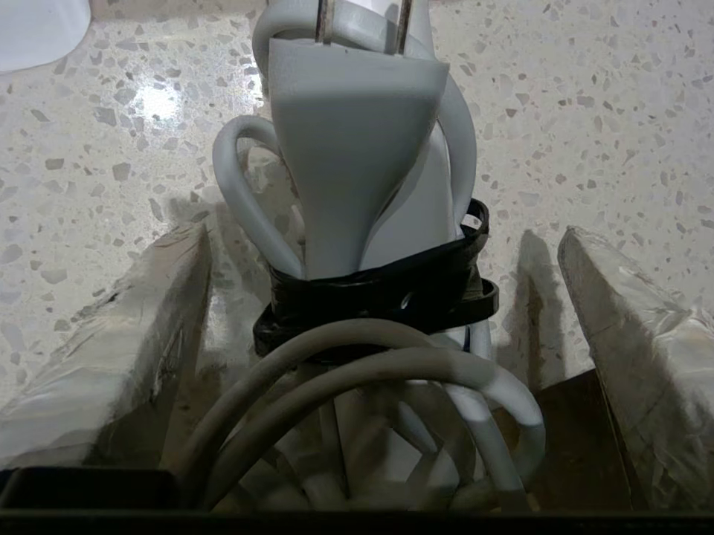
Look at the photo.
Has the speckled table @ <651, 111> got more than 7.7 cm of space between it and the camera? Return JSON.
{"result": true}
Point <628, 63> is how far from point <542, 336> in centimeters? Return JSON.
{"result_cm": 9.7}
Which is the more faraway one, point <542, 336> or point <1, 279>? Return JSON.
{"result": "point <542, 336>"}
Not the pixel distance, the real one: how far is the speckled table @ <651, 111> from point <454, 27> in centimeters? Return JSON.
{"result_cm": 7.6}
How far does the camera sit from point <454, 27> in centimeters? Return JSON.
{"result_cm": 14.8}
Of point <35, 325> and point <85, 371>, which one is farther from the camera? Return JSON.
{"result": "point <35, 325>"}
I want to know how far point <628, 63> is from the camera. (Unit: centimeters) Return JSON.
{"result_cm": 16.2}
What's the depth to point <198, 214> in centimeters? Return JSON.
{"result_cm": 13.3}
